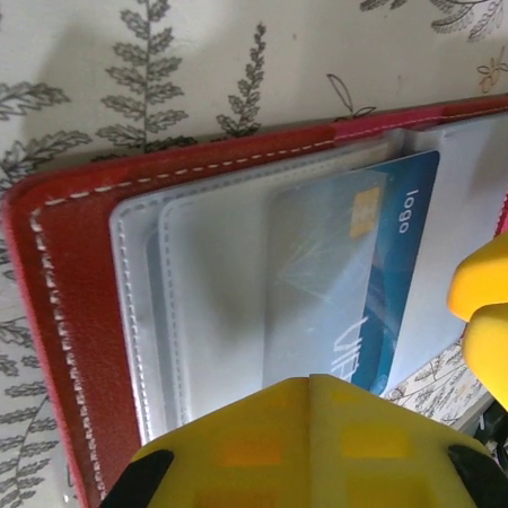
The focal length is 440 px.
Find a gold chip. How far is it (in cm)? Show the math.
Location: (364, 215)
Edge pixels: (361, 235), (368, 189)
Apparent size = sqrt((368 - 361)^2 + (235 - 189)^2) = 47 px
Actual size ≈ 1.1 cm
Distance from the camera = focal length * actual size / apparent size = 440 * 1.1 / 47 = 10.3 cm
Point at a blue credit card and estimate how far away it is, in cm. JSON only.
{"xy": [344, 231], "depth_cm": 9.9}
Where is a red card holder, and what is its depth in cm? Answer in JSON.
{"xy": [55, 213], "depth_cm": 5.8}
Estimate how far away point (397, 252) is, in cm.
11.8
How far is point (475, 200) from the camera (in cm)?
13.9
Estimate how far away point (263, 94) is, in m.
0.078
